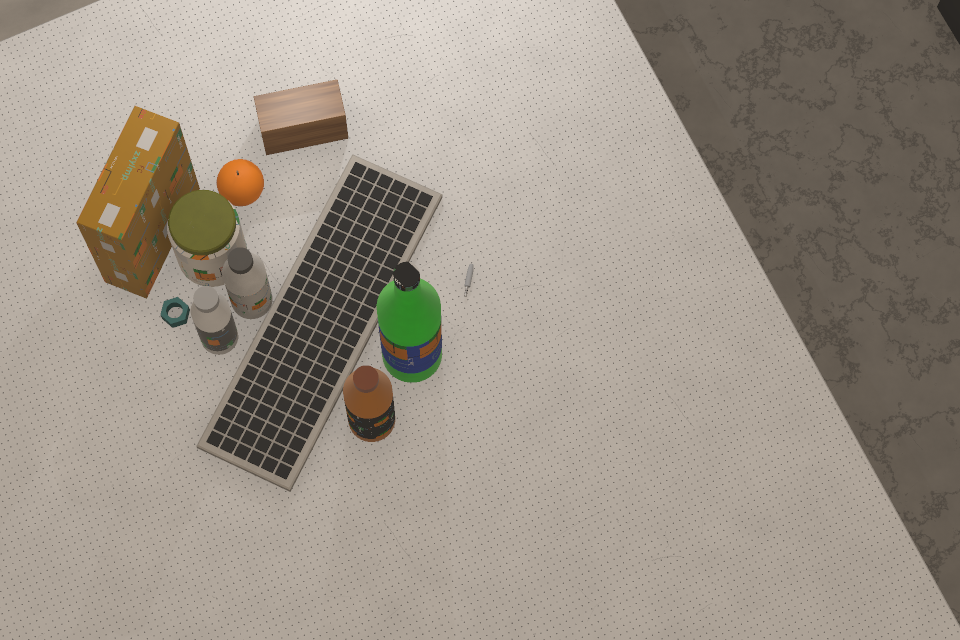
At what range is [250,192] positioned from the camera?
2.677 meters

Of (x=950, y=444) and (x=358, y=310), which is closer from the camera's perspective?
(x=358, y=310)

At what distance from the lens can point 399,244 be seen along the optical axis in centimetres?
268.6

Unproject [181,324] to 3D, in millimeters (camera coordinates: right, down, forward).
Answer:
(-378, 6, 2664)

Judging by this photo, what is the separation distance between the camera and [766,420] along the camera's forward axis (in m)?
2.635

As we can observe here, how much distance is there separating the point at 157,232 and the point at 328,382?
0.282m

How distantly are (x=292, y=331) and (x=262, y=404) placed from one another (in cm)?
10.2

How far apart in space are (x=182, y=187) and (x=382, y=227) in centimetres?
25.9

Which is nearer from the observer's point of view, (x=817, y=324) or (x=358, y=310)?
(x=358, y=310)

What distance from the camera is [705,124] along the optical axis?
3.484 m

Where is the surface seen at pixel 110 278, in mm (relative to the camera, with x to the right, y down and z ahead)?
(-467, -52, 2655)

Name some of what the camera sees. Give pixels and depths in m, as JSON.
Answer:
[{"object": "block", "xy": [301, 117], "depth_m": 2.676}, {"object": "nut", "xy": [172, 304], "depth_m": 2.664}]

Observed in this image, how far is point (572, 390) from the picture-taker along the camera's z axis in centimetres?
264.5

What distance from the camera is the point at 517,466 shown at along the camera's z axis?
2.613 meters

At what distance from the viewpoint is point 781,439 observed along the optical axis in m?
2.627

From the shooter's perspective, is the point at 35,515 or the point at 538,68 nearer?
the point at 35,515

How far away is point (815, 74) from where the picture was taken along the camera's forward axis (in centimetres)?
351.5

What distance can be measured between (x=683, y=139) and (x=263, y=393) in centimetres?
64.2
